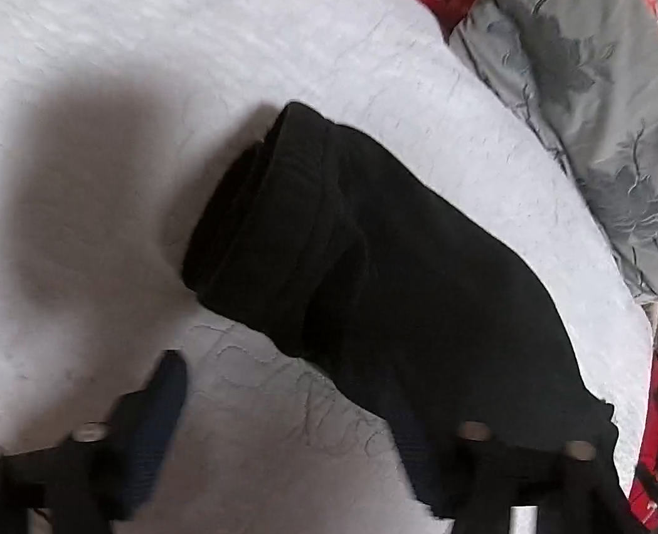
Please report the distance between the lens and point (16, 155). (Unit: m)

About 0.142 m

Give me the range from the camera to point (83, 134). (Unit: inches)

About 6.5 in

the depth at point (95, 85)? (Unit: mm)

About 173 mm

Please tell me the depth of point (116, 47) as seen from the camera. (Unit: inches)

About 7.3 in

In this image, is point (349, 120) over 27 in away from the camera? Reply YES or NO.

NO

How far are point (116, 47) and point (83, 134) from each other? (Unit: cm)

About 6.9 cm

